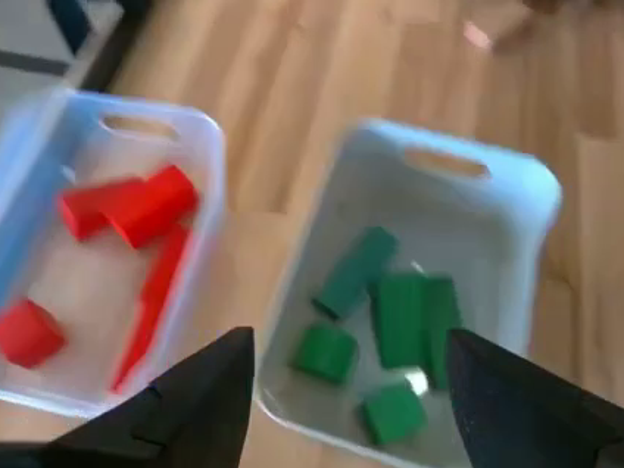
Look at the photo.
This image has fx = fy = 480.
Q: From this camera angle, which side of the green block at (361, 265) should you avoid searching to find the red cube at (24, 330): right or left?
A: right
Q: If a cloth were dragged sideways across the view toward the right, which would be the final one it met, the red cube at (24, 330) or the green block at (361, 265)?
A: the green block
